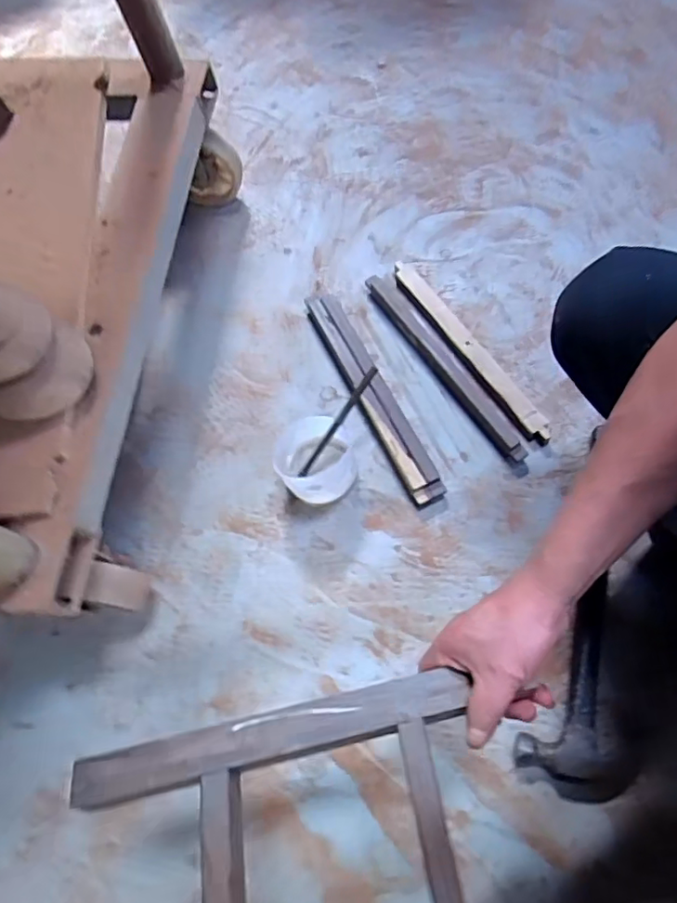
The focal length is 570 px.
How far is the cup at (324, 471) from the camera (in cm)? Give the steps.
Opposite edges: (292, 424), (339, 500)
Actual size ≈ 11.3 cm
Apparent size = √((339 − 292)² + (500 − 424)²) = 89 px
Depth = focal length × actual size ÷ apparent size = 570 × 11.3 ÷ 89 = 72.4 cm
